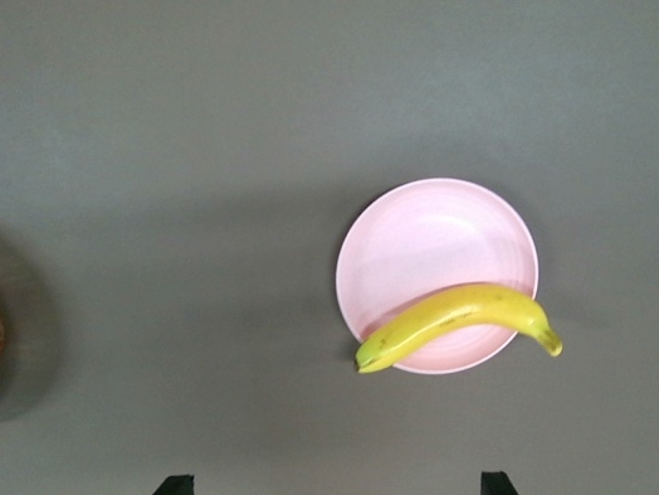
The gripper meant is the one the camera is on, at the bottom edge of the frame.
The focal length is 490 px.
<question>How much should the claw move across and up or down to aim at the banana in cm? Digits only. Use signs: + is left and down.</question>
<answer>(-9.6, -0.8)</answer>
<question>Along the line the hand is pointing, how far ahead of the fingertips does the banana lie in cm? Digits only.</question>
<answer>30.5</answer>
